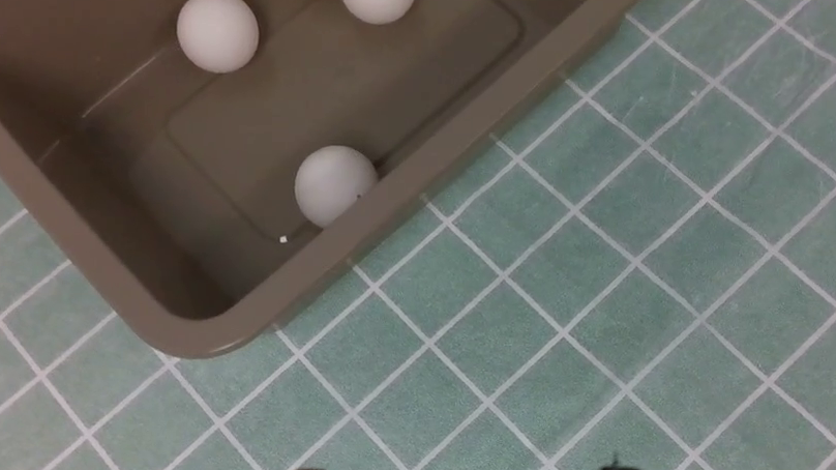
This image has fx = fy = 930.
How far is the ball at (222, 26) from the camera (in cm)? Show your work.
Physical size ≈ 3.9 cm
Edge pixels: (190, 59), (245, 4)
Size in the image = √((245 - 190)² + (59 - 4)²) = 78 px
Distance = focal length · physical size / size in the image = 930 · 3.9 / 78 = 46.5 cm
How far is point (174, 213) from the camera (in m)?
0.457
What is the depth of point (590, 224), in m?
0.439
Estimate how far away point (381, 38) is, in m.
0.479
